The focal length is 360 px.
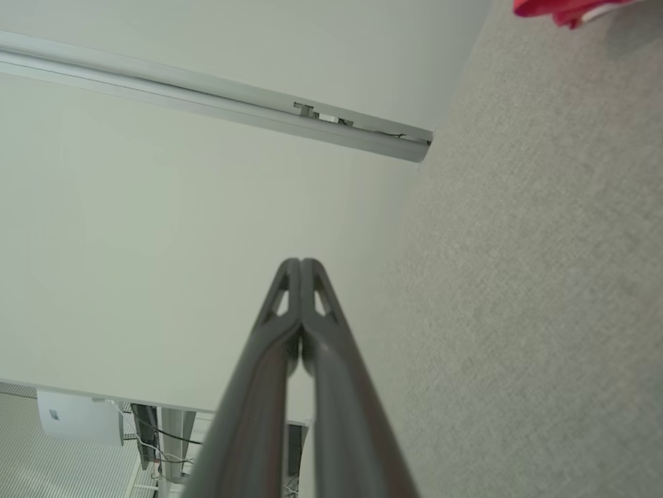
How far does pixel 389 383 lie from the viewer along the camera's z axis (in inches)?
13.32

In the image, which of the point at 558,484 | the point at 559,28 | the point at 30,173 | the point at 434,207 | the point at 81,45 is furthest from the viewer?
the point at 30,173

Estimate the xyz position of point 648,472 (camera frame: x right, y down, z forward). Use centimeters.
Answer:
(11.4, 8.0, 12.9)

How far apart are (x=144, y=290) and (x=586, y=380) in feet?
2.986

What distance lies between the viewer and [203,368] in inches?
41.22

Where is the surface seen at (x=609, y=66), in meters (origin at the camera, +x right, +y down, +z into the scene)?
(0.133, -0.088, 0.174)

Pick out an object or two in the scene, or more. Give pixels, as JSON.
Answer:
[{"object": "red garment", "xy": [570, 5]}]

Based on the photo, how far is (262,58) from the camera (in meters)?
0.591

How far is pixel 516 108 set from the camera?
0.240m

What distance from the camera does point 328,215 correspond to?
77.4cm

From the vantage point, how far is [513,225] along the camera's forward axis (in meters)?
0.218

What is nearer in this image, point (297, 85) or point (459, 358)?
point (459, 358)

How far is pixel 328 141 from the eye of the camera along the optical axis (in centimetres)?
68.0

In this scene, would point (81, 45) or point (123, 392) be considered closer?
point (81, 45)

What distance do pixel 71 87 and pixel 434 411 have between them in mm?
744

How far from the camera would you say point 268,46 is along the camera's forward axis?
581mm

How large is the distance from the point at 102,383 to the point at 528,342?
125.4 centimetres

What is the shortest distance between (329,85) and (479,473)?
23.37 inches
